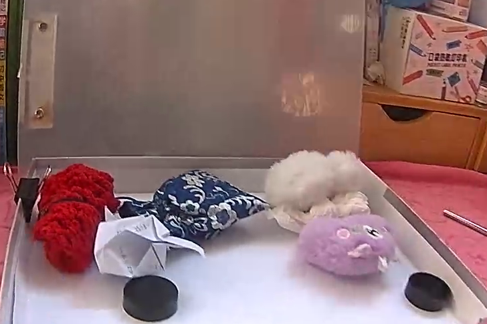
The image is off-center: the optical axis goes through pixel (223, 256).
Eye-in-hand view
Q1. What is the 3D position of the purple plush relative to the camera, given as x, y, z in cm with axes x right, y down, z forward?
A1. [8.6, 1.0, 32.8]

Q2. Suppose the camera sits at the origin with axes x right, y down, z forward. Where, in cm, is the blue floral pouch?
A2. [-1.2, -1.6, 35.6]

